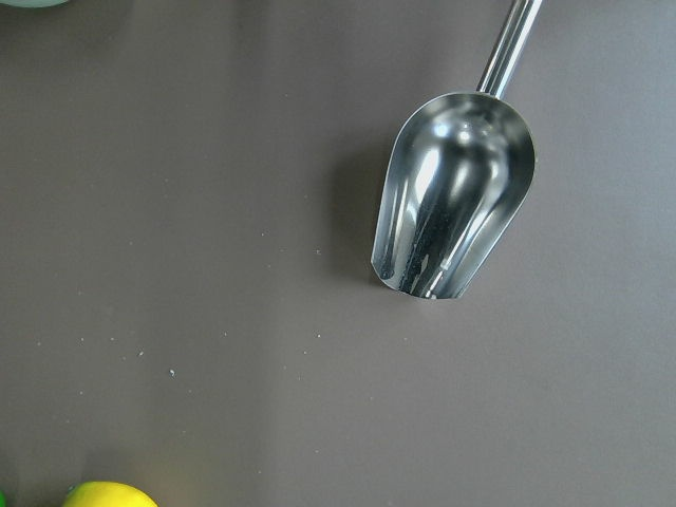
In the real scene, the spot at <267, 133> and the spot at <448, 86> are separated by 14 centimeters, point to point.
Measured from the camera, the spot at <655, 100> is 37 centimeters away.
In this image, the depth of the spot at <88, 174> is roughly 37 centimeters.
The camera is separated from the spot at <267, 133> by 37 centimeters.
